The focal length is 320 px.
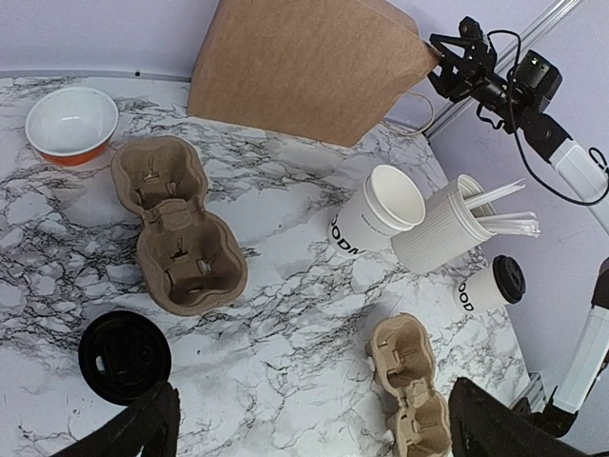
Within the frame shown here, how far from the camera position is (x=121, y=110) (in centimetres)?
38.7

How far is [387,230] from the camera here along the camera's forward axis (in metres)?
0.386

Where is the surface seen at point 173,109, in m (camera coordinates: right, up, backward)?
(-0.209, 0.190, -0.436)

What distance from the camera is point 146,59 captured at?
43.7 centimetres

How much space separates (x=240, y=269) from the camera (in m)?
0.324

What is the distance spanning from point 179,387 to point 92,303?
0.400ft

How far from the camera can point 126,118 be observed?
1.268 ft

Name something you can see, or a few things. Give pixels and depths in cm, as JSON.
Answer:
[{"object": "orange bowl", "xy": [71, 124], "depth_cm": 31.3}]

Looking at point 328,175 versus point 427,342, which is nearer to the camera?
point 427,342

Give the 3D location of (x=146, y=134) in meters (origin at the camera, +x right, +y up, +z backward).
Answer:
(-0.228, 0.139, -0.393)

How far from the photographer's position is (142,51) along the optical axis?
422 millimetres

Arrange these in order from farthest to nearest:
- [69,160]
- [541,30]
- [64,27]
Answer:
[541,30], [64,27], [69,160]

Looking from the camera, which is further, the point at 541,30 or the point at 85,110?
the point at 541,30

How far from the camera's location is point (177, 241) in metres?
0.324

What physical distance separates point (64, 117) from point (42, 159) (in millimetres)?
59

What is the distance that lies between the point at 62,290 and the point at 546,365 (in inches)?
36.41

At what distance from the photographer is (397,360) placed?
414 millimetres

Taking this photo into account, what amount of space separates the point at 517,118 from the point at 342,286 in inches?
14.52
